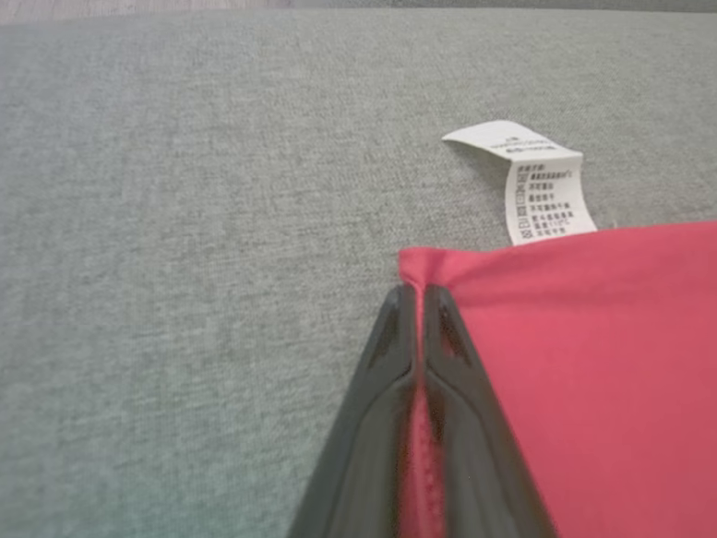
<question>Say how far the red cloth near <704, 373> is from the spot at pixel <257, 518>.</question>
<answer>10.6 cm</answer>
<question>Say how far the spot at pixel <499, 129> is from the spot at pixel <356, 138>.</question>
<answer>4.7 cm</answer>
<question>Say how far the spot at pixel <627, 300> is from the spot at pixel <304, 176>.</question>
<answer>9.5 cm</answer>
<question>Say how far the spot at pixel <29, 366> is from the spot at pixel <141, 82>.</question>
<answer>9.9 cm</answer>
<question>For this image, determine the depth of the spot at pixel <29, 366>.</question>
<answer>10.1 cm</answer>
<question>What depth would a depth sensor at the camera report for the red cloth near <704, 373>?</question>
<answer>10.0 cm</answer>
